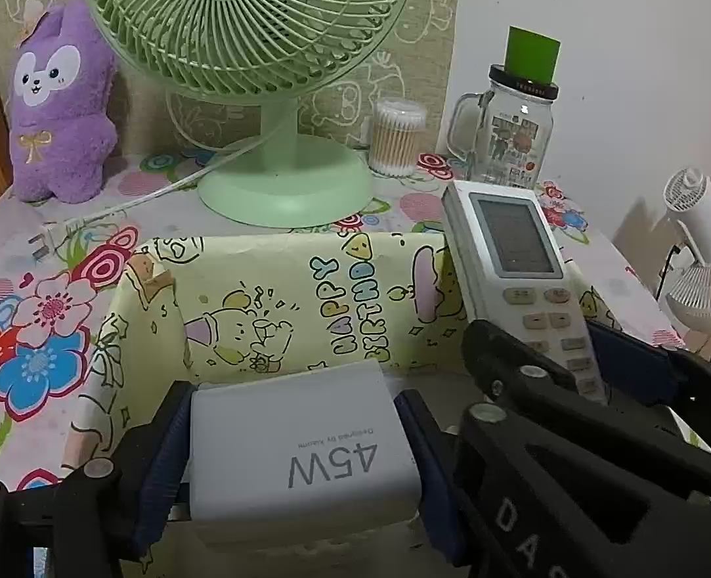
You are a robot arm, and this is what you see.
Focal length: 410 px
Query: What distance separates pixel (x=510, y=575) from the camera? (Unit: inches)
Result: about 2.0in
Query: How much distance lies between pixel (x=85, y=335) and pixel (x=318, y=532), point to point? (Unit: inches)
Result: about 8.5in
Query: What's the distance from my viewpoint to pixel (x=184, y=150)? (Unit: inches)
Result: about 16.9in
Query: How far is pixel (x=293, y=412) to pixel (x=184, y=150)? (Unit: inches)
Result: about 16.7in
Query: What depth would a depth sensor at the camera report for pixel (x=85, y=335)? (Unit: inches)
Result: about 8.7in
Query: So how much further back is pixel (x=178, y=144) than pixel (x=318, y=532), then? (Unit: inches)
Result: about 13.3in
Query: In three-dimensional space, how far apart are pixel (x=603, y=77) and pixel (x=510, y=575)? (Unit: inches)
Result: about 25.6in
